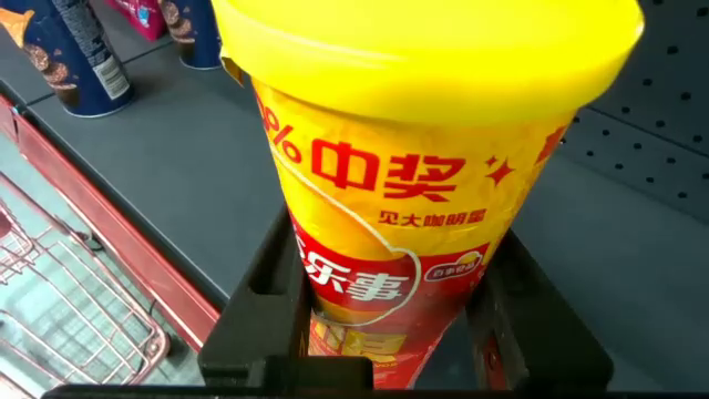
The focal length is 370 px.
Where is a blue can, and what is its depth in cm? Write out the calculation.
Position in the image: (55, 29)
Opposite edges: (38, 70), (101, 25)
Size in the image = sqrt((101 - 38)**2 + (70 - 25)**2) = 77 px
Actual size ~ 6.4 cm
Distance from the camera = focal length * actual size / size in the image = 370 * 6.4 / 77 = 30.8 cm
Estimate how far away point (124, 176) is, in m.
0.305
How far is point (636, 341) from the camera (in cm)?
23.8
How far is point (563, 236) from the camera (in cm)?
28.8
